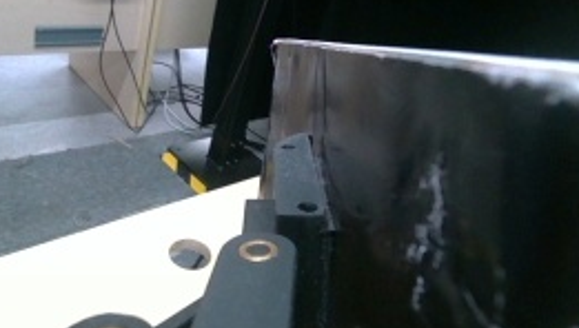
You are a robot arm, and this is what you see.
Depth-wise, the point at (529,29) or the point at (54,27): which comes first?
the point at (529,29)

Depth-wise, the point at (442,47) or the point at (169,89): which comes first?
the point at (442,47)

Depth-wise, the point at (154,16) or the point at (58,78): which comes first?
the point at (154,16)

For this image, determine the depth of the point at (260,29).
1.55 meters

